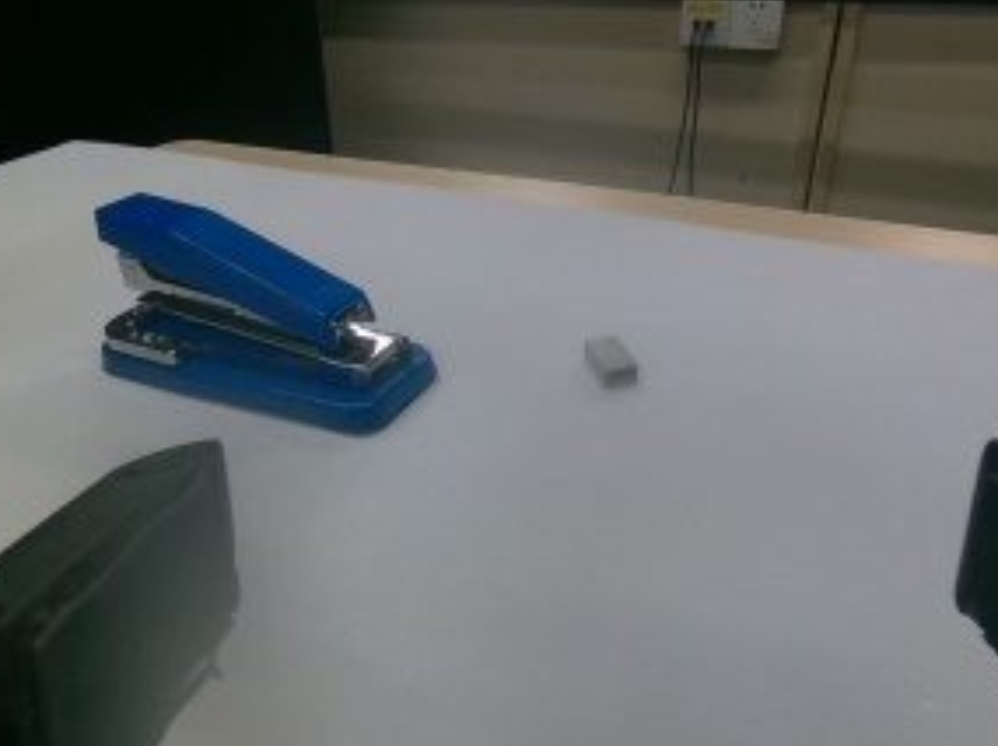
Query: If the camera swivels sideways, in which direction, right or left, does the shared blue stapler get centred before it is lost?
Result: left
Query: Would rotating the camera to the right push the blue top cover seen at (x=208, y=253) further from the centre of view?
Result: yes
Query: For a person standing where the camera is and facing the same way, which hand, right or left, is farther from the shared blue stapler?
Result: right
